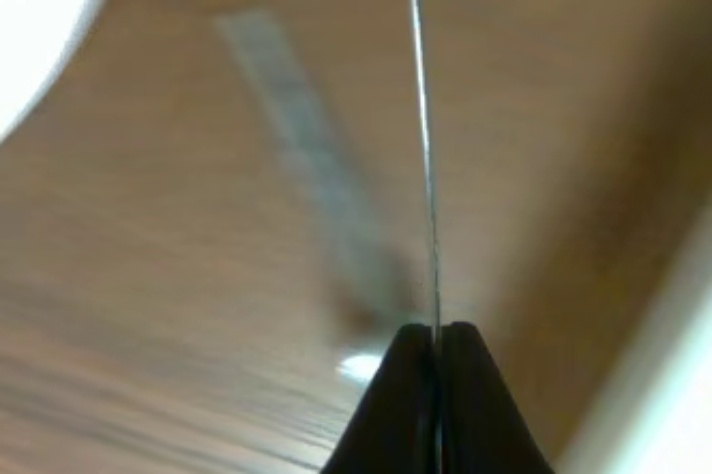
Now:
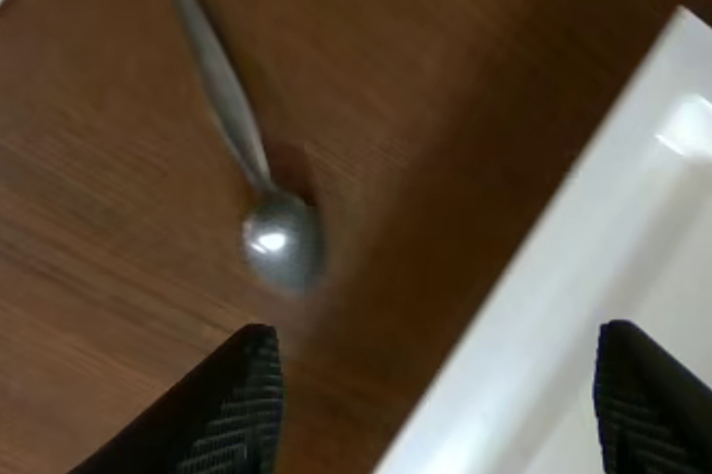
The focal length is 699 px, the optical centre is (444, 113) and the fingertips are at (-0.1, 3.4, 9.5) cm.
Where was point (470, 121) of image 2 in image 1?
[590, 203]
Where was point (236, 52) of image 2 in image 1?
[334, 142]
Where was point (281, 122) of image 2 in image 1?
[387, 221]
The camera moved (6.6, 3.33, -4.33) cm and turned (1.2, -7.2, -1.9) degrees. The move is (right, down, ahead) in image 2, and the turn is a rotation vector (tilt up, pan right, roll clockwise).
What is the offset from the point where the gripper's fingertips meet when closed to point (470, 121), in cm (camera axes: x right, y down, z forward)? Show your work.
Match in image 1: (590, 203)
Lens distortion: small
Corrected for the turn = (590, 203) rotated by (-1.2, 7.2, 1.9) degrees = (682, 228)
Shift in x = 682 - 470 = 212 px
Pixels from centre = 682 - 444 = 238 px
Depth = (focal length * move right - pixels from centre * move ahead) / shift = (699 * 6.6 - 238 * (-4.33)) / 212 = (4613.4 - (-1030.54)) / 212 = 5643.94 / 212 = 26.6 cm
Right of the camera = (x - centre x) * depth / focal length = (470 - 444) * 26.6 / 699 = 1.0 cm
Down from the camera = (y - centre y) * depth / focal length = (121 - 113) * 26.6 / 699 = 0.3 cm
From the fingertips = (right, down, depth) - fingertips = (1.0, 0.3, 26.6) - (-0.1, 3.4, 9.5) = (1.1, -3.1, 17.1) cm
Between the fingers? no
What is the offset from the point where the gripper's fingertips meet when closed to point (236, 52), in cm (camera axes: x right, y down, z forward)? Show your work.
Match in image 1: (334, 142)
Lens distortion: small
Corrected for the turn = (334, 142) rotated by (-1.2, 7.2, 1.9) degrees = (422, 154)
Shift in x = 422 - 236 = 186 px
Pixels from centre = 422 - 444 = -22 px
Depth = (focal length * move right - pixels from centre * move ahead) / shift = (699 * 6.6 - (-22) * (-4.33)) / 186 = (4613.4 - 95.26) / 186 = 4518.14 / 186 = 24.3 cm
Right of the camera = (x - centre x) * depth / focal length = (236 - 444) * 24.3 / 699 = -7.2 cm
Down from the camera = (y - centre y) * depth / focal length = (52 - 113) * 24.3 / 699 = -2.1 cm
From the fingertips = (right, down, depth) - fingertips = (-7.2, -2.1, 24.3) - (-0.1, 3.4, 9.5) = (-7.1, -5.5, 14.8) cm
Between the fingers? no
